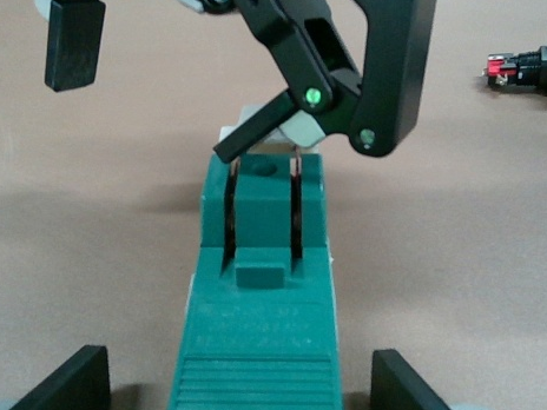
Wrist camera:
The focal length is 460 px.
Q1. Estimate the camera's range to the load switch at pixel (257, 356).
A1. 120 mm.

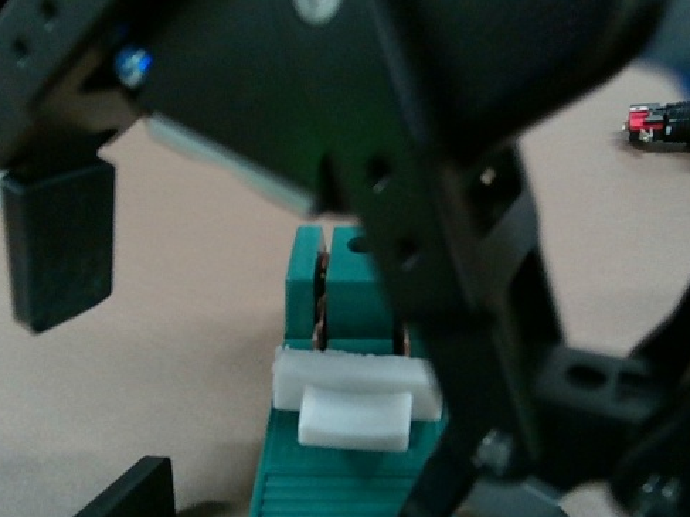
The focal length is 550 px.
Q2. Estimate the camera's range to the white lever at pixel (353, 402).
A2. 115 mm.

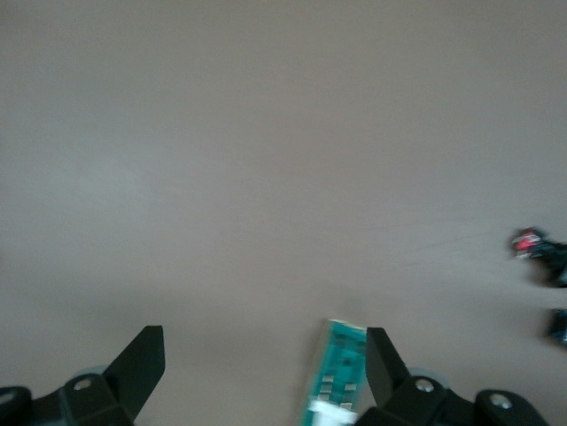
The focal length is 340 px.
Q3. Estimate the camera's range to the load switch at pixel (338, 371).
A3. 320 mm.

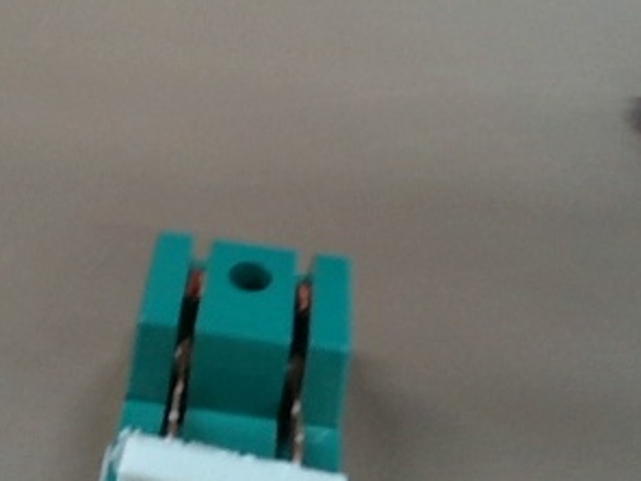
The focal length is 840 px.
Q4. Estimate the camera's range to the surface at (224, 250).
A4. 172 mm.

